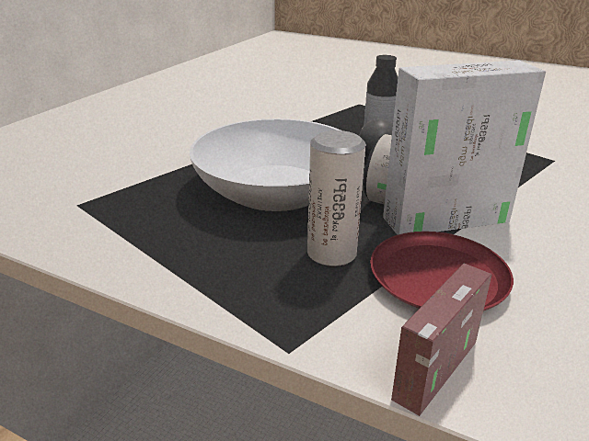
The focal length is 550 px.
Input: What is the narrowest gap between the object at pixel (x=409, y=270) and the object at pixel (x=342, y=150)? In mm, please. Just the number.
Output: 17
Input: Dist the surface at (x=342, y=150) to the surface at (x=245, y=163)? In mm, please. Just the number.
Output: 292
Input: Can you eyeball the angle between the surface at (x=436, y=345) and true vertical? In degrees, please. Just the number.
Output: 1
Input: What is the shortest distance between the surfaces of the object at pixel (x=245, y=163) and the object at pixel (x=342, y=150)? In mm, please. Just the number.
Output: 37
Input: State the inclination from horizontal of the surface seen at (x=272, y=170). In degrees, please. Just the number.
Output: 0
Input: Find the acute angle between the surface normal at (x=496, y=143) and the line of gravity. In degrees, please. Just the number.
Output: 90
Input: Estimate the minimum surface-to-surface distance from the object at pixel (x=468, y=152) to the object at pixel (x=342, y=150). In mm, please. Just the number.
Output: 61
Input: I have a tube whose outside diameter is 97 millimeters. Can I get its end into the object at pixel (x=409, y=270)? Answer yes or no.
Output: yes
